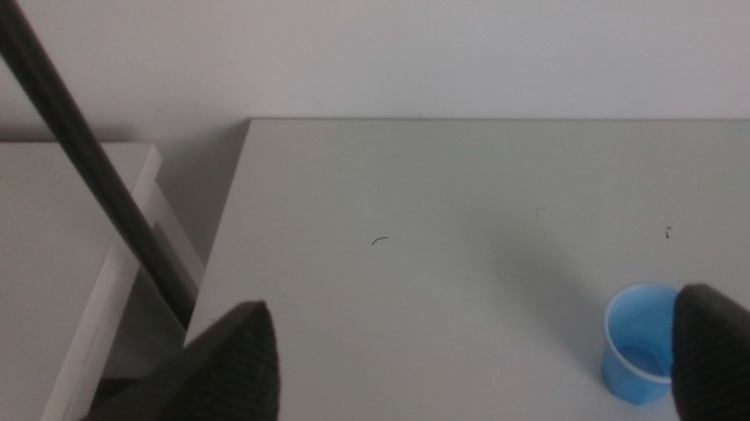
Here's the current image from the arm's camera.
- Does the left side of the frame lie nearer to the cup than the right side does?
- no
- Would the cup mostly fit inside a crop of the image's left half?
- no
